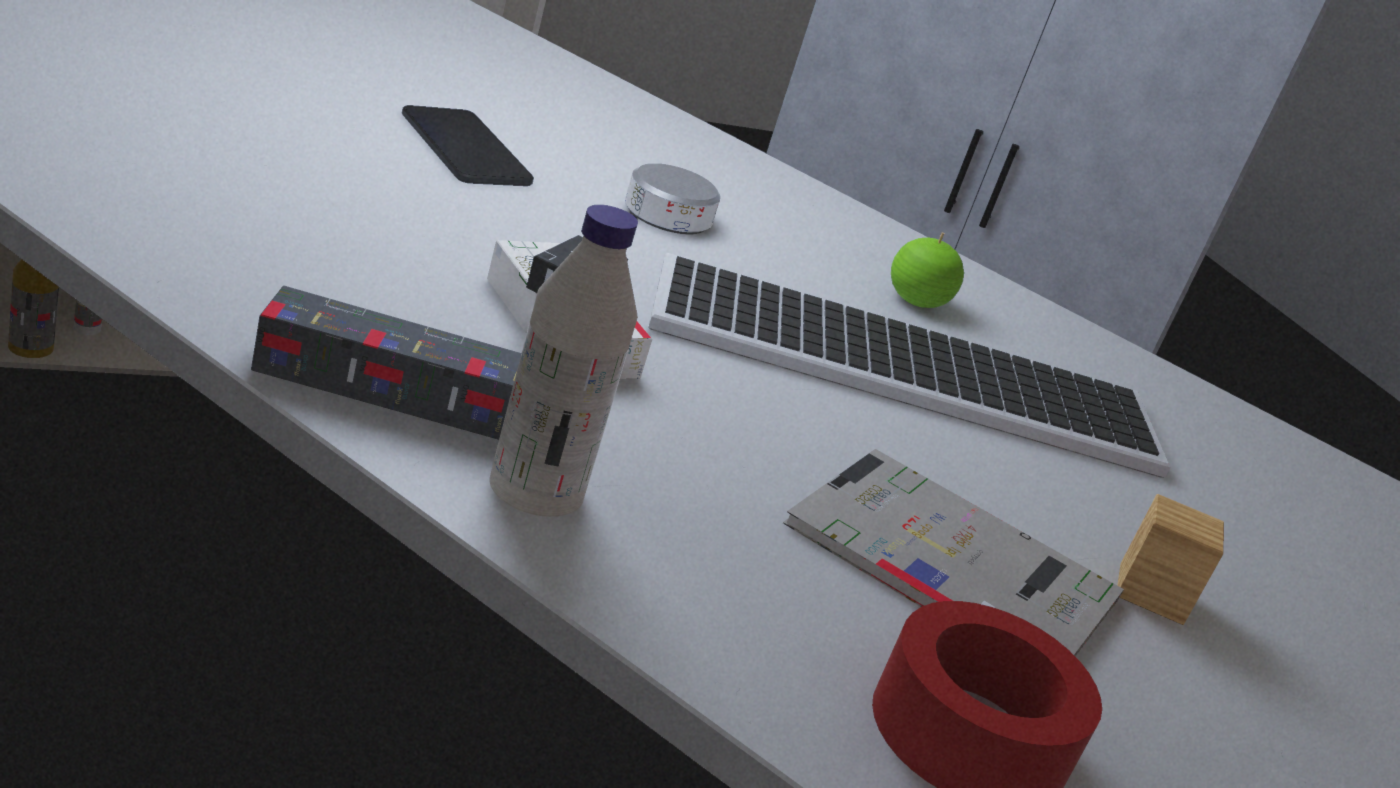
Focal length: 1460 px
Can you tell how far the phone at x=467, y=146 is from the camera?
Approx. 1348 millimeters
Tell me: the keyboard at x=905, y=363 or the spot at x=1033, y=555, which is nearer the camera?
The spot at x=1033, y=555
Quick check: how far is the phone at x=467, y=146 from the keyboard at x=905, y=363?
Approx. 462 millimeters
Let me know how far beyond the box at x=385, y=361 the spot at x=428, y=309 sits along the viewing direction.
Approx. 148 millimeters
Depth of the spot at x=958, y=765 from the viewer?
Approx. 764 millimeters
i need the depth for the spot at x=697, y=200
Approx. 1321 millimeters
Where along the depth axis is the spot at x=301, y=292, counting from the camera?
Approx. 953 millimeters
